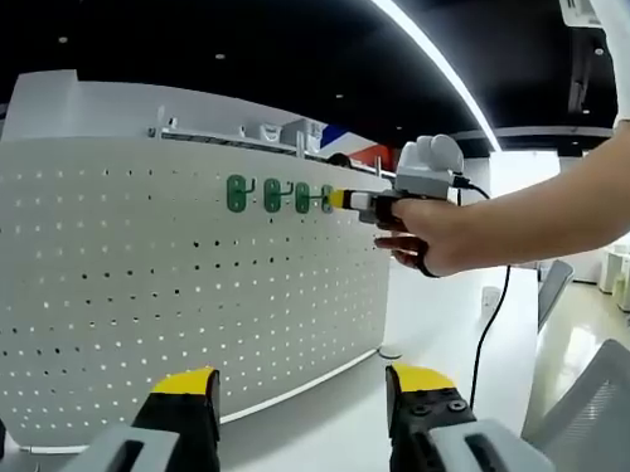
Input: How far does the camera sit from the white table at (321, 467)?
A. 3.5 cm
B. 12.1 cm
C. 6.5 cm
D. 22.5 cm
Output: D
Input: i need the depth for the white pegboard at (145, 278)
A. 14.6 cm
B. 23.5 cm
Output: B
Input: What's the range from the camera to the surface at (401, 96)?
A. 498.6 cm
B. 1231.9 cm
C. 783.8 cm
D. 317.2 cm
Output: D
